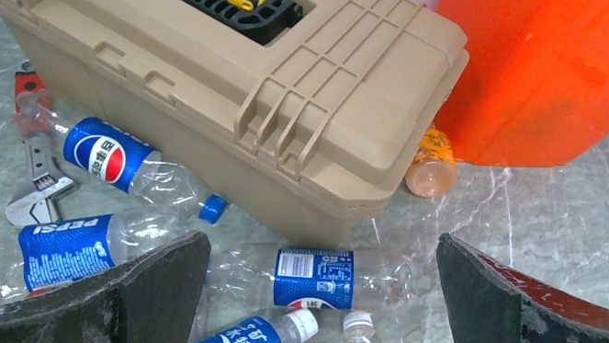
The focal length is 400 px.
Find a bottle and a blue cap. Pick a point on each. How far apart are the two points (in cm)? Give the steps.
Bottle: at (102, 149), depth ≈ 40.5 cm
Blue cap: at (216, 204), depth ≈ 43.7 cm
Gap in the image plane ≈ 12.3 cm
Depth gap = 43.7 - 40.5 = 3.2 cm
Total distance = √(gap in the image plane² + depth gap²) = √(12.3² + 3.2²) = 12.7 cm
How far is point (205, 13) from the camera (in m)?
0.319
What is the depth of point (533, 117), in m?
0.500
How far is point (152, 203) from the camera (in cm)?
42.0
